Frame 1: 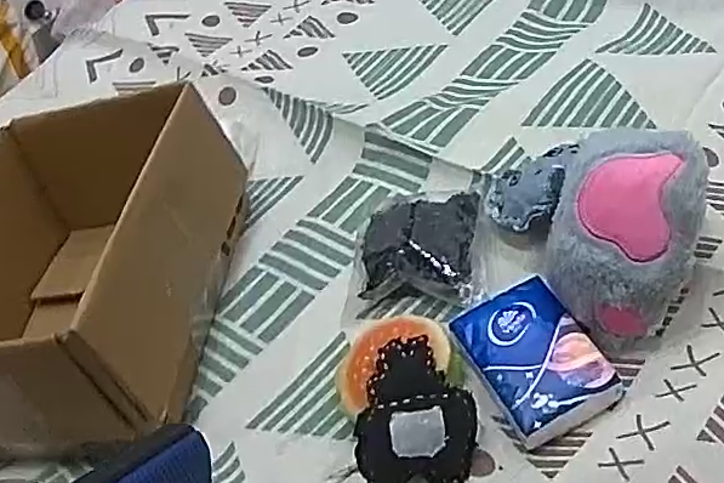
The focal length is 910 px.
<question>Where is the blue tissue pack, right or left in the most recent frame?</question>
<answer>right</answer>
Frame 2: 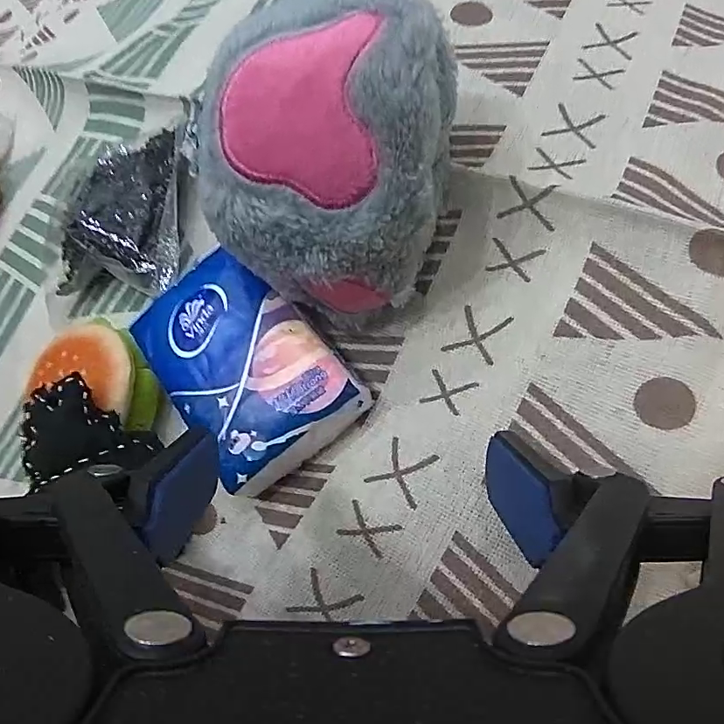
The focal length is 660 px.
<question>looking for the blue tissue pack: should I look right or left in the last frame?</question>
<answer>left</answer>
